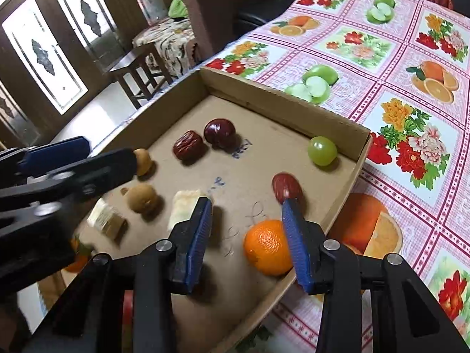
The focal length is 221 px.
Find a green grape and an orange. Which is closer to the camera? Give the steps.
Green grape: at (322, 149), depth: about 16.5 cm
Orange: at (266, 248), depth: about 11.9 cm
Comparison: 11.9 < 16.5
Closer to the camera: orange
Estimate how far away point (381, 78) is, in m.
0.220
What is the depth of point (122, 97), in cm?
211.2
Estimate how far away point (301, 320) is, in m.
0.108
